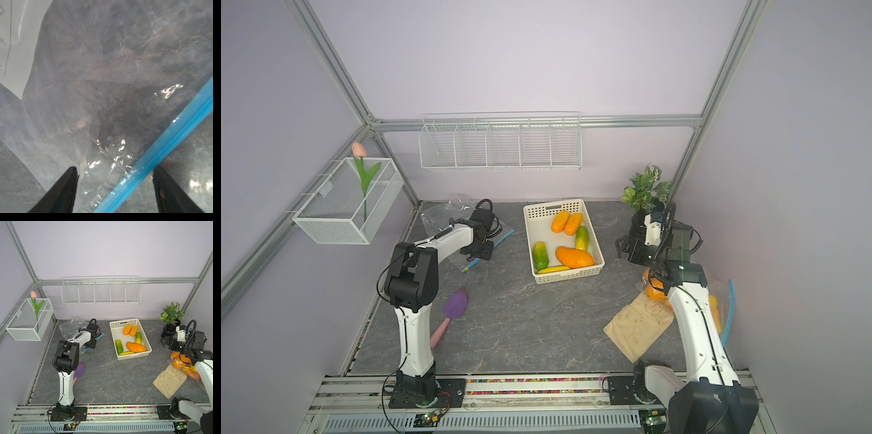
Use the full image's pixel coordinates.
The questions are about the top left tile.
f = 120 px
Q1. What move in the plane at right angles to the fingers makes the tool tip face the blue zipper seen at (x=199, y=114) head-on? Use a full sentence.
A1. In the plane at right angles to the fingers, the tool must move to align with the blue zipper seen at (x=199, y=114) by 5.7 centimetres right and 4.7 centimetres up.

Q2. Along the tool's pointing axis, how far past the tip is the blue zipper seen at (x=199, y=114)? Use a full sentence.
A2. In the gripper's forward direction, the gap from the tips to the blue zipper seen at (x=199, y=114) measures 0.6 centimetres.

